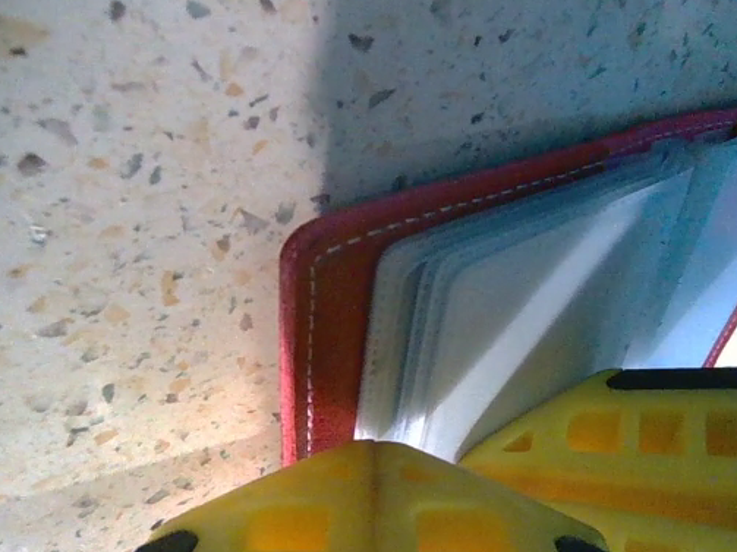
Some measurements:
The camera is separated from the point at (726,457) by 0.092 meters.
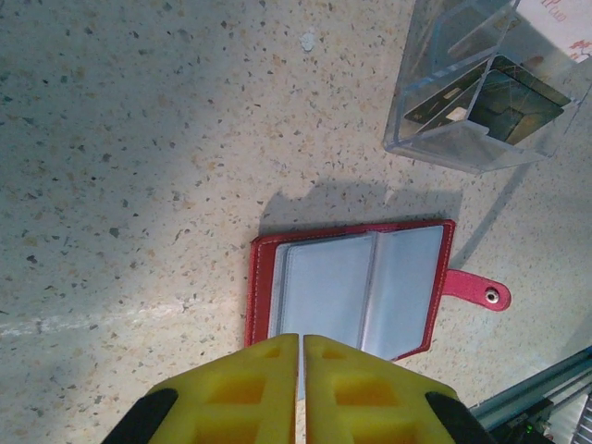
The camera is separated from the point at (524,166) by 0.301 meters.
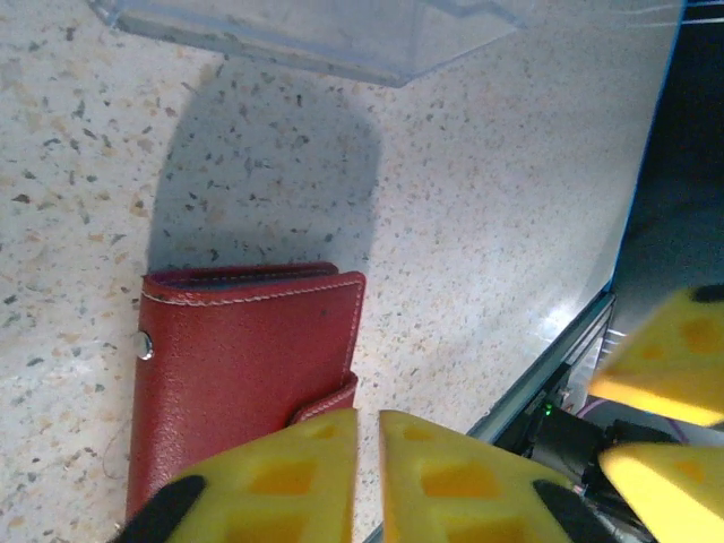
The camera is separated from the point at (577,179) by 0.369 meters.
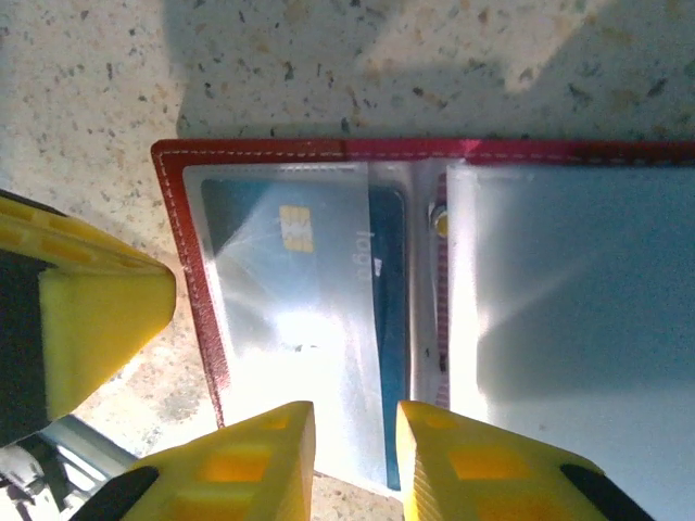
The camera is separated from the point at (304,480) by 0.078 meters.
